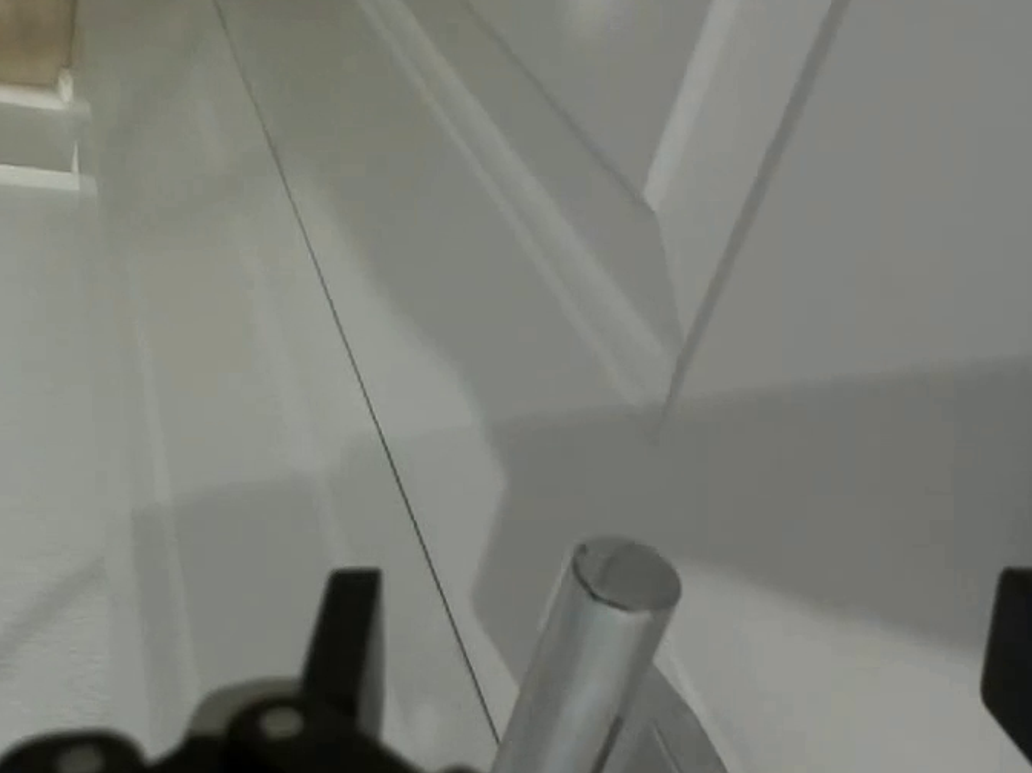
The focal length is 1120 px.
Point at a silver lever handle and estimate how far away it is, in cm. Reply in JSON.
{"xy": [585, 683], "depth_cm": 19.0}
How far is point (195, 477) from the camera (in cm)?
44.2
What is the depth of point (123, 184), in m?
0.64
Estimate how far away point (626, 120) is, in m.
0.31
